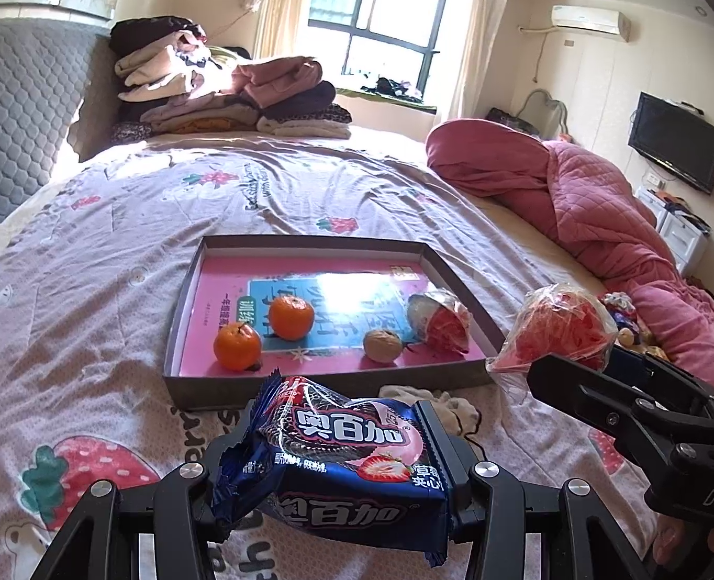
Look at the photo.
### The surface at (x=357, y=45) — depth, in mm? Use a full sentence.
The surface at (x=357, y=45) lies at roughly 2749 mm from the camera.

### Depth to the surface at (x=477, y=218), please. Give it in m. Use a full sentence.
In this image, the depth of the surface at (x=477, y=218) is roughly 0.645 m.

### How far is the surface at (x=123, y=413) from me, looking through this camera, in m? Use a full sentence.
The camera sees the surface at (x=123, y=413) at a depth of 0.187 m.

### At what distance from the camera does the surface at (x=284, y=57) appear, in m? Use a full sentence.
The camera is separated from the surface at (x=284, y=57) by 1.013 m.

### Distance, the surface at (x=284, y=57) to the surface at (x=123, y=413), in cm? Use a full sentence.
The segment joining the surface at (x=284, y=57) and the surface at (x=123, y=413) has a length of 131.6 cm.

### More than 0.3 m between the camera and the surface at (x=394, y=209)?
yes

